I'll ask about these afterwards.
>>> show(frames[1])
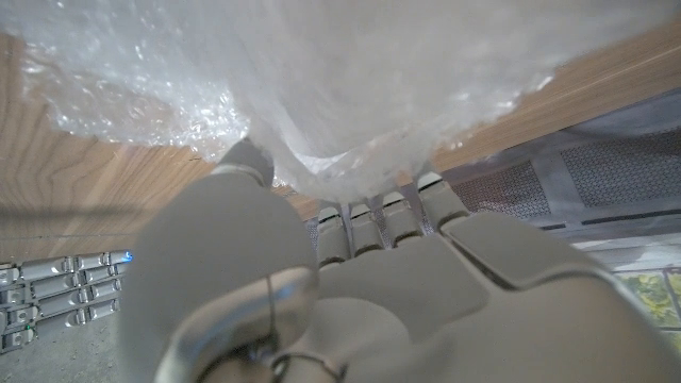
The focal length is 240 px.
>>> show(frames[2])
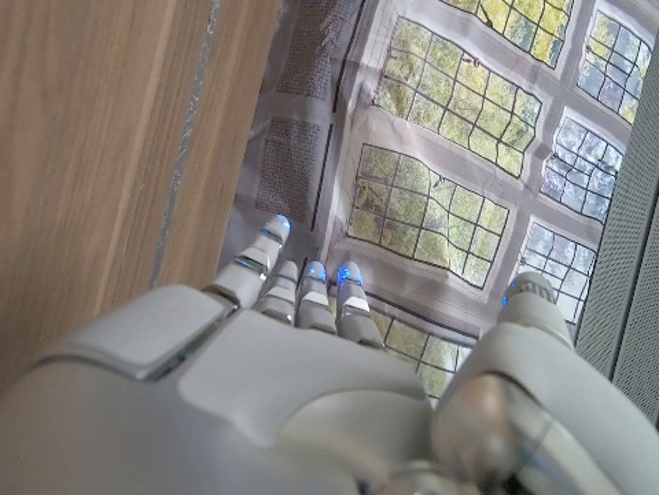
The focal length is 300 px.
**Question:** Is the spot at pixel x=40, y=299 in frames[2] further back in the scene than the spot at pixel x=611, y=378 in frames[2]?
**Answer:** Nope

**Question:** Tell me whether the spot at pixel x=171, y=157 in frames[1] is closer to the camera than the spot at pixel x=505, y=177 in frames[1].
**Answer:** Yep

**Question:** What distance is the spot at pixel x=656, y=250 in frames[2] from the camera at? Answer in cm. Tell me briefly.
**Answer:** About 115.8 centimetres.

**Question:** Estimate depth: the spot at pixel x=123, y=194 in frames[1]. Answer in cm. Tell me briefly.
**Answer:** Close to 30.7 centimetres.

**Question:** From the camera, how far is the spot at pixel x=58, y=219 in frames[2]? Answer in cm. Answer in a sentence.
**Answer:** I'd estimate 20.3 centimetres.

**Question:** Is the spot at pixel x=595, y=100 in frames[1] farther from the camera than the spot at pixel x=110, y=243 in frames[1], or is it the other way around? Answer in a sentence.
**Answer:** The spot at pixel x=110, y=243 in frames[1], it's more distant.

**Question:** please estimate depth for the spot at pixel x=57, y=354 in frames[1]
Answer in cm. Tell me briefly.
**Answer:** About 51.8 centimetres from the camera.

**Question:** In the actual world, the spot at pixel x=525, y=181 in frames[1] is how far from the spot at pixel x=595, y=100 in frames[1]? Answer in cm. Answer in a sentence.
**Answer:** The distance is about 13.6 centimetres.

